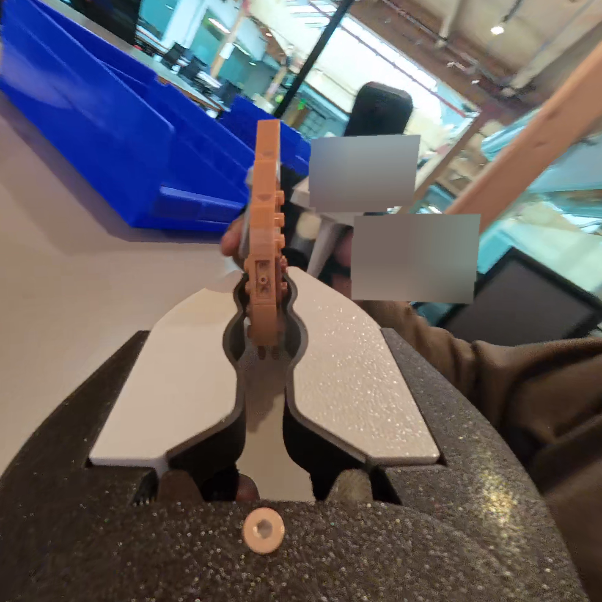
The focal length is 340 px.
Query: Quick one: depth of the point at (48, 385)? Give it in meters.
Result: about 0.151 m
Query: What is the direct line distance between the point at (203, 518) and the point at (21, 194)? Give it in meters.
Result: about 0.302 m
Query: How much is the distance from the point at (353, 412) to the point at (542, 420)? Give it in meters.
Result: about 0.352 m
Query: Tell me the distance between the point at (10, 41) and the point at (103, 217). Give it in meters.
Result: about 0.241 m
Query: Please tell me the depth of the point at (203, 518) as seen from the camera. Give it in meters.
Result: about 0.050 m
